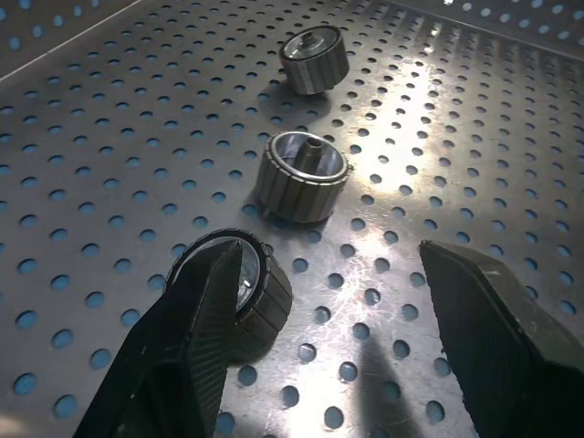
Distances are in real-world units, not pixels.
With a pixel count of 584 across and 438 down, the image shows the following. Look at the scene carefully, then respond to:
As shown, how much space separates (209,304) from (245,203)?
3.29 inches

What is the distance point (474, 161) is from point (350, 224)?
84 millimetres

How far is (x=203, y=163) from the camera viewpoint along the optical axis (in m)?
0.168

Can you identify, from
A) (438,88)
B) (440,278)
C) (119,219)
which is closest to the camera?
(440,278)

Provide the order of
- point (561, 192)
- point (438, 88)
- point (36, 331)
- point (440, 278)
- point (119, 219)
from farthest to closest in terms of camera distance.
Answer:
point (438, 88) > point (561, 192) > point (119, 219) > point (36, 331) > point (440, 278)

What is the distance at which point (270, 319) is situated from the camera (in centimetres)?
11.5

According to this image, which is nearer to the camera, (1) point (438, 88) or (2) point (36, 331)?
(2) point (36, 331)

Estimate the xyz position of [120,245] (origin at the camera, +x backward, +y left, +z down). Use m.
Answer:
(-0.138, 0.066, 0.009)

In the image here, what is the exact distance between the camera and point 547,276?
5.85 inches

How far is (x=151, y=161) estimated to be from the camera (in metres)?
0.165

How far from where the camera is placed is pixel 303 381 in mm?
115

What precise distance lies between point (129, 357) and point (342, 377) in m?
0.076

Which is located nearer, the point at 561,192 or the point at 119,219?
the point at 119,219

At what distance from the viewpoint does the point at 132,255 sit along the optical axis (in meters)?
0.136

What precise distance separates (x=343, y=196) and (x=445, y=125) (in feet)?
0.284

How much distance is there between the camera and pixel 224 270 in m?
0.088

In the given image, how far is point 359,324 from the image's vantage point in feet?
0.419

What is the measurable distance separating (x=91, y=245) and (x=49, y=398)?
53mm

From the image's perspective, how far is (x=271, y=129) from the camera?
0.186 meters

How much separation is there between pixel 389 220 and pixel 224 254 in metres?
0.090

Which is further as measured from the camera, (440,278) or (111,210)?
(111,210)

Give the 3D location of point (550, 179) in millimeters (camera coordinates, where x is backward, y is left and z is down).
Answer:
(-185, -135, -22)

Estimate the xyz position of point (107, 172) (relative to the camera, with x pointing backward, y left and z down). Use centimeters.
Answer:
(-15.8, 8.2, -2.1)
